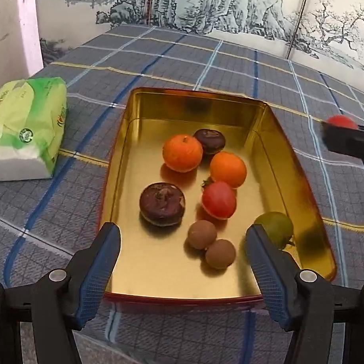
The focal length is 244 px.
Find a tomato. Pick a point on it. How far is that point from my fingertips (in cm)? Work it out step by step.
Where the fingertips would meet: at (181, 227), depth: about 13.1 cm
Tomato: at (219, 199), depth: about 21.0 cm
Forward = object depth - fingertip depth = 21.0 - 13.1 = 7.9 cm
Right of the fingertips: about 3.4 cm
Down from the fingertips: about -0.3 cm
Total distance = sqrt(forward^2 + right^2 + down^2) = sqrt(7.9^2 + 3.4^2 + (-0.3)^2) = 8.6 cm
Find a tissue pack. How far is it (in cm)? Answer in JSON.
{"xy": [21, 129], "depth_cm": 20.8}
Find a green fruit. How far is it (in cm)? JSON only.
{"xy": [276, 227], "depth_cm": 18.9}
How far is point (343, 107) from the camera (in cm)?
46.4
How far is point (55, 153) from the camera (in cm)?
23.4
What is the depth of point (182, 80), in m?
0.413
